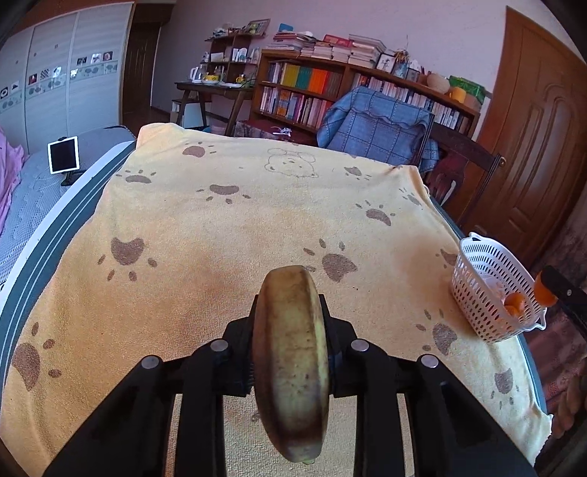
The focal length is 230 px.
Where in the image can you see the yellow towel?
(224, 234)

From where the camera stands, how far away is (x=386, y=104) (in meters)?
0.962

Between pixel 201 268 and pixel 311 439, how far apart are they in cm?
18.6

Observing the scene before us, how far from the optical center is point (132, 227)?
0.221 meters

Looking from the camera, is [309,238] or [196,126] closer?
[309,238]

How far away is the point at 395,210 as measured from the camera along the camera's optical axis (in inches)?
15.23

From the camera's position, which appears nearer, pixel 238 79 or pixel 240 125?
pixel 240 125

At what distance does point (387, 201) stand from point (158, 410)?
1.441 ft

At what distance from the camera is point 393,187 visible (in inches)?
18.07

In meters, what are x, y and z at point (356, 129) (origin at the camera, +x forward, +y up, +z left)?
(1.118, 0.584, -0.336)

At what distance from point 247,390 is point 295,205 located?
0.901 ft

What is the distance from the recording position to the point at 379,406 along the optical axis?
4.9 cm

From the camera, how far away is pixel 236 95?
159.5cm

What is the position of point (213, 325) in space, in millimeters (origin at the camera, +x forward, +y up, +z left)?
(175, -72, 66)

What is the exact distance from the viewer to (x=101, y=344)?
0.409ft

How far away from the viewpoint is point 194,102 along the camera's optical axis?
7.650ft

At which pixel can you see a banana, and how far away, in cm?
(291,364), 6.8 cm

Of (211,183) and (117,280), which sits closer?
(117,280)

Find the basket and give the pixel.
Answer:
(490,291)

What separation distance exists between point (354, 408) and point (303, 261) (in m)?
0.161
